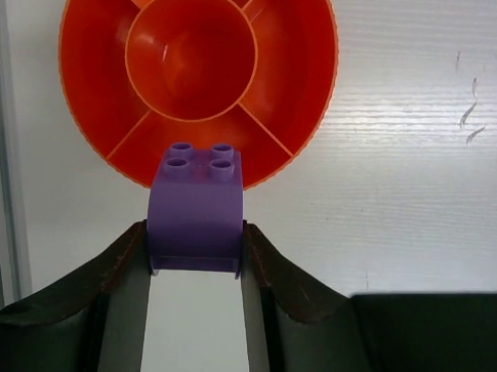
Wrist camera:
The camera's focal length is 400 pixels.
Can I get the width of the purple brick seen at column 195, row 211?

Maybe 3.3 cm.

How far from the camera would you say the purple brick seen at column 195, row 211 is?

It's roughly 14.0 cm from the lens.

